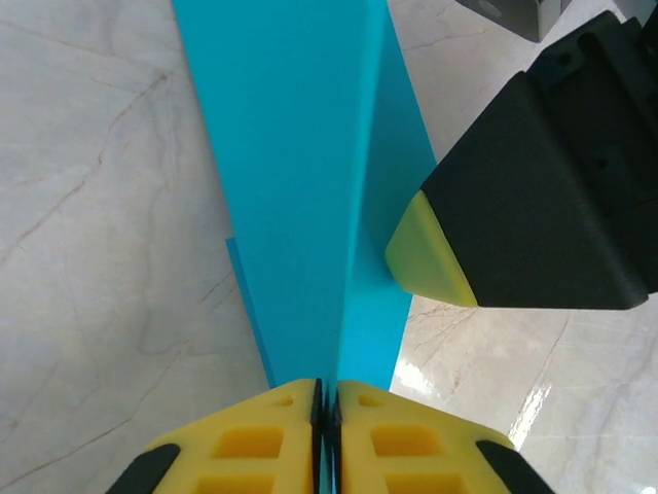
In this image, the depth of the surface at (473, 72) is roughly 20.2 cm.
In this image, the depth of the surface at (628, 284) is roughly 8.8 cm.
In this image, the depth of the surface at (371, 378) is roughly 14.1 cm.
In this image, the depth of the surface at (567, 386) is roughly 18.4 cm.
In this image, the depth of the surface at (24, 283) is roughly 10.5 cm.
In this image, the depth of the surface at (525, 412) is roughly 17.0 cm.
